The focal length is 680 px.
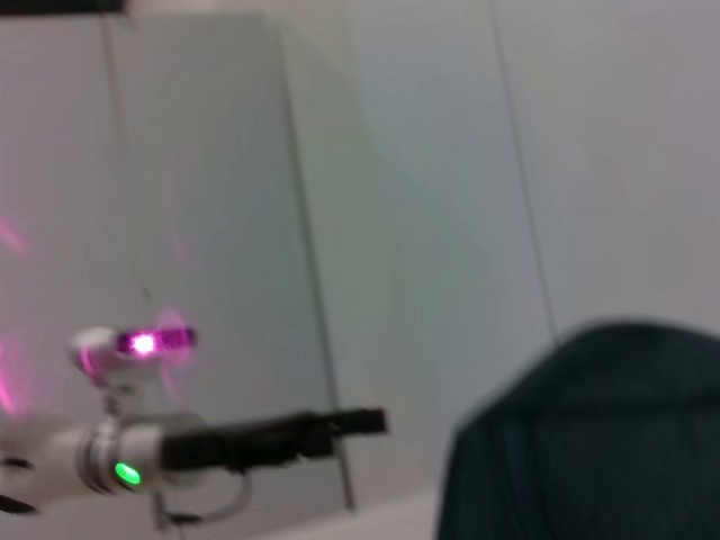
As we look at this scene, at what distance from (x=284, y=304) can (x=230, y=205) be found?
0.820ft

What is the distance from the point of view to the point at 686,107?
615 millimetres

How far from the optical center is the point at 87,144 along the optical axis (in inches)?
56.86

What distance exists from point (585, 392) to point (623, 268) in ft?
1.42

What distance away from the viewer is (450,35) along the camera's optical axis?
91.0 centimetres

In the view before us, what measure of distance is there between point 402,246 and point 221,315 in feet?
1.80

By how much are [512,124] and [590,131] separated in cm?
12.5

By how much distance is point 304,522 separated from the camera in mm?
1514

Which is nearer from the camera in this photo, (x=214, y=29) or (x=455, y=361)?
(x=455, y=361)

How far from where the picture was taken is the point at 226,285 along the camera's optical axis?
58.83 inches

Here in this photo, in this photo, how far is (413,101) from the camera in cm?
101.4

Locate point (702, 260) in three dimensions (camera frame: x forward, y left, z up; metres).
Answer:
(0.624, -0.304, 0.011)

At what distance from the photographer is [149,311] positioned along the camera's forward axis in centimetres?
145.2

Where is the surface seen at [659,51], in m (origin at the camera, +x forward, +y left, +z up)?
(0.631, -0.268, 0.203)

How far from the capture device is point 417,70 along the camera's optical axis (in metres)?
0.99

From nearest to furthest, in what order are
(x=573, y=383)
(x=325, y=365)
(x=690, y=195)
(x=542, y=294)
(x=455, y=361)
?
(x=573, y=383), (x=690, y=195), (x=542, y=294), (x=455, y=361), (x=325, y=365)

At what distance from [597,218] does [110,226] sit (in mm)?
1067

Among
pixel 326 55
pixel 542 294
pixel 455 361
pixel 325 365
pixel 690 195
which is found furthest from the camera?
pixel 325 365

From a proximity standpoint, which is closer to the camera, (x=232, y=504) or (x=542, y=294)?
(x=542, y=294)

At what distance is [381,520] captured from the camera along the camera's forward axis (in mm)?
761

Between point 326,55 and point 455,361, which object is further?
point 326,55

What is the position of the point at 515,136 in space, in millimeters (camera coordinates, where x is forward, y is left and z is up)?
(820, -178, 163)

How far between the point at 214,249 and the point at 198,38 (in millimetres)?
472
